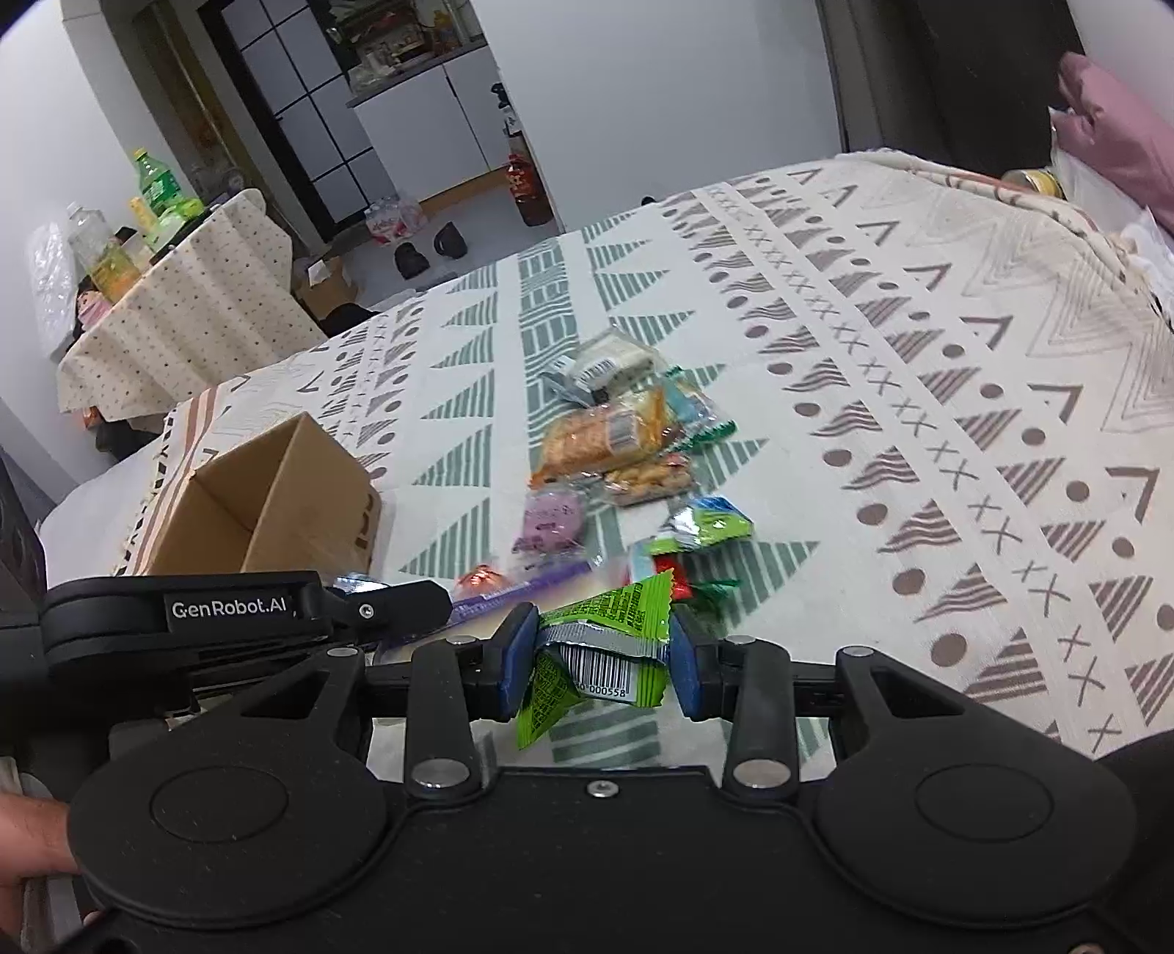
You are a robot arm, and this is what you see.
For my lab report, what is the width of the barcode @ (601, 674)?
1.6 centimeters
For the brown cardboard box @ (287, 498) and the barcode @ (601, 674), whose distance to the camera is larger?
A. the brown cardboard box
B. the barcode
A
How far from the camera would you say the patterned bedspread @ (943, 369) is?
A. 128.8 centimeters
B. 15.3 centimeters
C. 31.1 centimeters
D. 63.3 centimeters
C
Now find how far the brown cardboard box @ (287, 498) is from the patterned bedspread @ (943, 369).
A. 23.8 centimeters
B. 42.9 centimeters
B
